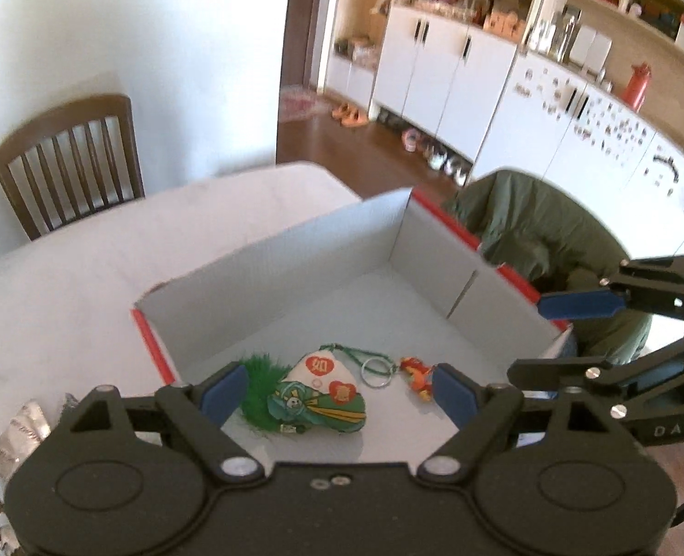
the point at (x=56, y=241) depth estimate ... 0.36m.
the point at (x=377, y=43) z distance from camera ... 2.24m.
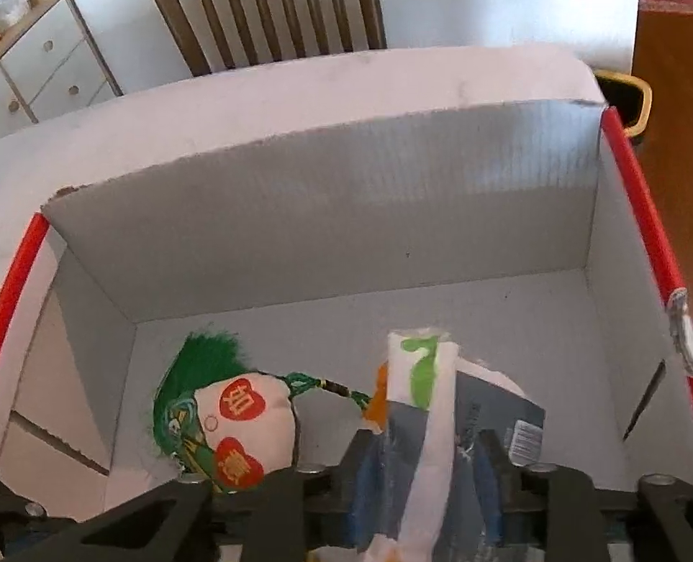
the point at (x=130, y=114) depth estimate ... 0.51m.
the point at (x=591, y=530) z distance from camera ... 0.07m.
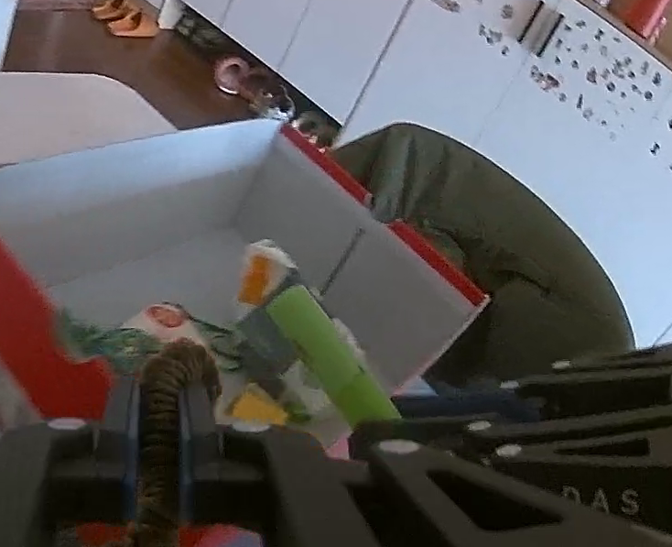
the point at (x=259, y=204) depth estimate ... 0.55m.
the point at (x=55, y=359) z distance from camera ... 0.28m.
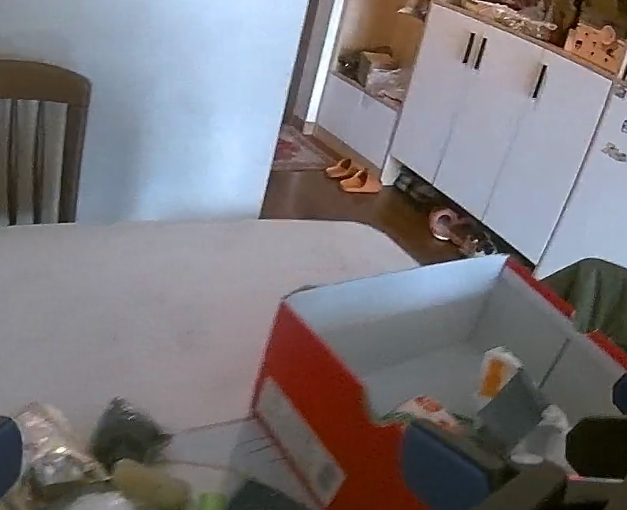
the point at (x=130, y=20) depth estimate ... 1.14m.
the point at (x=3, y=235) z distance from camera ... 0.55m.
